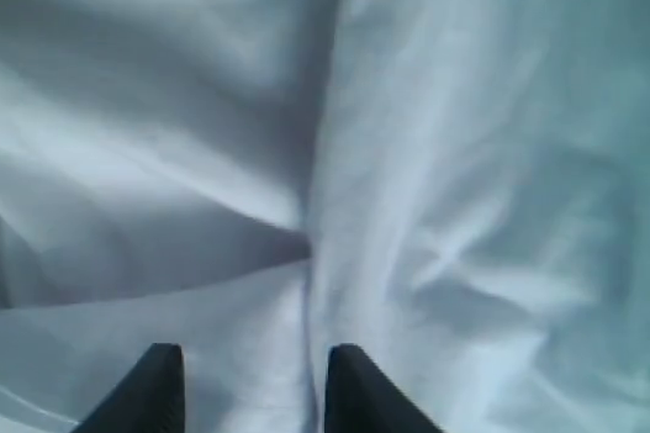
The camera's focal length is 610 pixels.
The gap from the gripper tips to the cloth at pixel (x=259, y=158) is around 69 millimetres.
